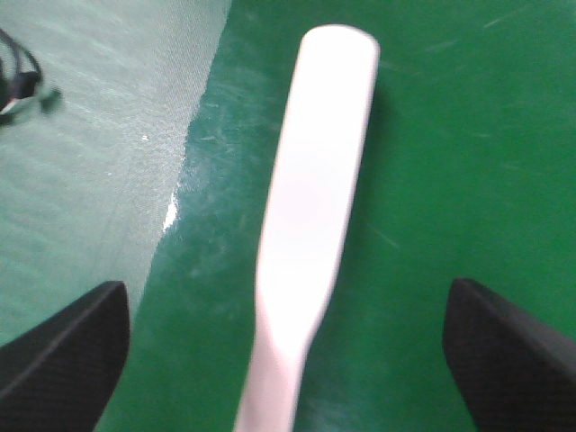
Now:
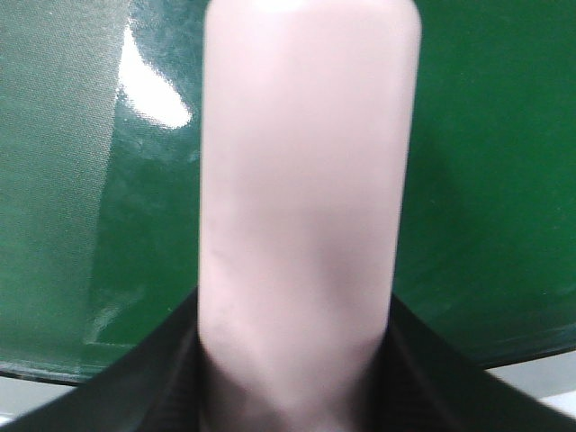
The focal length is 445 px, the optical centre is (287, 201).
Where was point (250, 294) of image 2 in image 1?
out of view
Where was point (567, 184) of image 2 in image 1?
out of view
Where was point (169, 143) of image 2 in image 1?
[200, 296]
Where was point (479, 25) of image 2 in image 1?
[493, 210]
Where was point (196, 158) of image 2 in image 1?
[225, 315]
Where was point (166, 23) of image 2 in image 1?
[213, 191]
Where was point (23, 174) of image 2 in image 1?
hidden
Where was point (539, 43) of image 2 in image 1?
[549, 229]
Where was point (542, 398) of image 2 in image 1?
out of view
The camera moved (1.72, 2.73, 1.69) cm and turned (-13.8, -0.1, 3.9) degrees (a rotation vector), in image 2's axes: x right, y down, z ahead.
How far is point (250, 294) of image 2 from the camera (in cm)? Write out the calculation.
In image 1: out of view, so can't triangulate
Estimated depth ≈ 9.0 cm
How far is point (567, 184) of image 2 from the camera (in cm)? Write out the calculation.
In image 1: out of view, so can't triangulate
Estimated depth ≈ 25.2 cm
